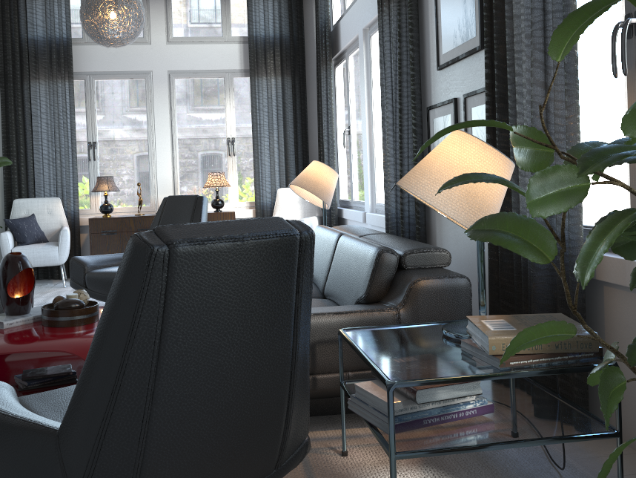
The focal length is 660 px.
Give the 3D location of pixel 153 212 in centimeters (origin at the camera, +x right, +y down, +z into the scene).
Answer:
(-171, -27, 678)

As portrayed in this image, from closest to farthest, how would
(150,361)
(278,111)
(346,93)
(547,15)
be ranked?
(150,361)
(547,15)
(346,93)
(278,111)

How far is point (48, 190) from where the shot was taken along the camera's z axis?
6.45 metres

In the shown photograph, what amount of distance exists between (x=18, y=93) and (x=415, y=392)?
5942mm

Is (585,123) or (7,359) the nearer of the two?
(585,123)

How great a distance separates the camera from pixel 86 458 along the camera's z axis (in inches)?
47.8

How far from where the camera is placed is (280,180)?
686 centimetres

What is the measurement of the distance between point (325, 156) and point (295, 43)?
4.54 feet

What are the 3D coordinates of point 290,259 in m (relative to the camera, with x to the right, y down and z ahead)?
(-0.05, 0.04, 1.28)

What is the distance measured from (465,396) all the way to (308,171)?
2.87 metres

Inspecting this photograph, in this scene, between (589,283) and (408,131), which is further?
(408,131)

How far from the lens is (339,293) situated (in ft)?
9.46

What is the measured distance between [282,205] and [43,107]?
8.46 feet

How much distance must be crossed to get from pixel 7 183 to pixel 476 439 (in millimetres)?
5972

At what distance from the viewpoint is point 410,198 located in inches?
157

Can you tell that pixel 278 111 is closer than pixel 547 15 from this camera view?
No

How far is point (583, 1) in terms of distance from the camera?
2334 mm

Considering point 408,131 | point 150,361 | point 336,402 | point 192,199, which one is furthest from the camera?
point 192,199

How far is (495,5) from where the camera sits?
2615 mm

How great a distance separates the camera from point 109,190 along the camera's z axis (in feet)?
20.4

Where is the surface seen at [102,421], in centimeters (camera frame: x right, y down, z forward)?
(-39, 33, 119)

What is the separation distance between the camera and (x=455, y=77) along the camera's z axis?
11.1 feet

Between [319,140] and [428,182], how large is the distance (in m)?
4.92
